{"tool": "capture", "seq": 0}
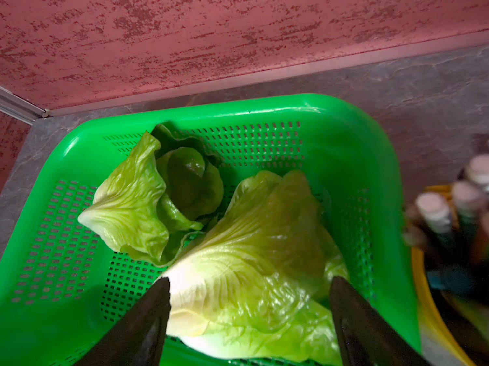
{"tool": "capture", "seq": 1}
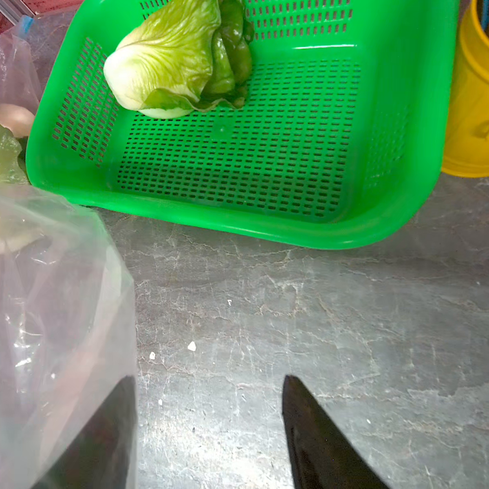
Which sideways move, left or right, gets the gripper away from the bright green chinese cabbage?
Right.
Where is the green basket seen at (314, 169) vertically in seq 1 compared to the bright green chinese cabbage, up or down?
Down.
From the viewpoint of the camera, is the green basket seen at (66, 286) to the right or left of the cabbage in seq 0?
Left.
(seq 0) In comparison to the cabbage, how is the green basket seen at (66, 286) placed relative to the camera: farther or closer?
Farther.
